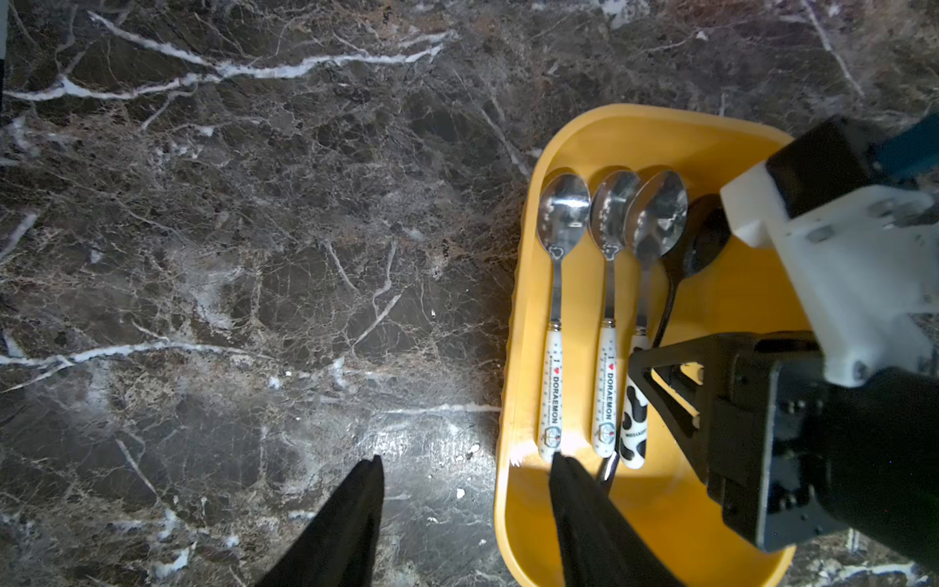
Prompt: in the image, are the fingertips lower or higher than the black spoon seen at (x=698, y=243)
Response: lower

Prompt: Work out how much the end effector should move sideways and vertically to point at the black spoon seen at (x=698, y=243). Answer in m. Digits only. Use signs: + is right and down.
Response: (0.154, -0.014)

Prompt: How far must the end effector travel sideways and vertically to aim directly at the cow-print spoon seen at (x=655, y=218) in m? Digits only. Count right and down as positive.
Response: (0.118, -0.032)

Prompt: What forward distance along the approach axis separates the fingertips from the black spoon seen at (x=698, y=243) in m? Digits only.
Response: 0.141

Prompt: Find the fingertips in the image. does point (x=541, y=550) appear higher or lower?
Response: lower

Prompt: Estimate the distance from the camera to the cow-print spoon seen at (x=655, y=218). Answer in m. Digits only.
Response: 0.201

